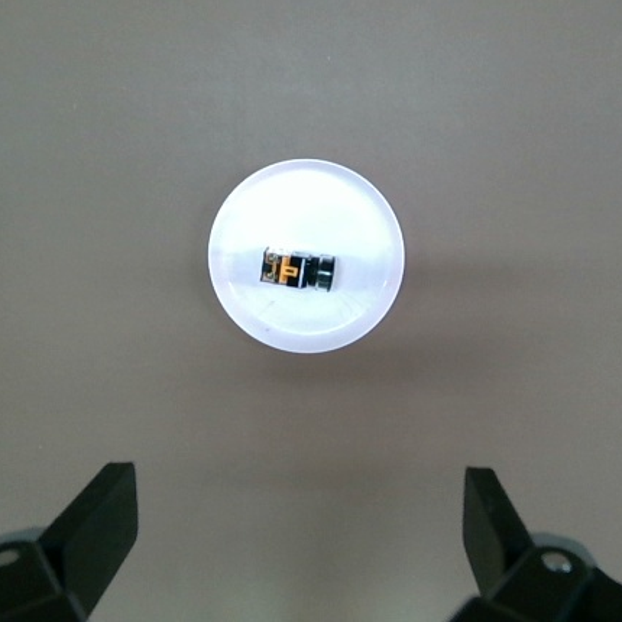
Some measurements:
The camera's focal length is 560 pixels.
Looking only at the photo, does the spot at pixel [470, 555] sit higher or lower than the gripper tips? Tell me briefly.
In the photo, the spot at pixel [470, 555] appears lower than the gripper tips.

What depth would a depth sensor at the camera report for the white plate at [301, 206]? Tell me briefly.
52.8 centimeters from the camera.

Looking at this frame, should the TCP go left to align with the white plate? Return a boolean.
True

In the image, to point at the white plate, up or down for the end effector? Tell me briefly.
Up from the camera's view.

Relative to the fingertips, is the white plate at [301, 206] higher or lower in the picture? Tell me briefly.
In the picture, the white plate at [301, 206] appears higher than the fingertips.

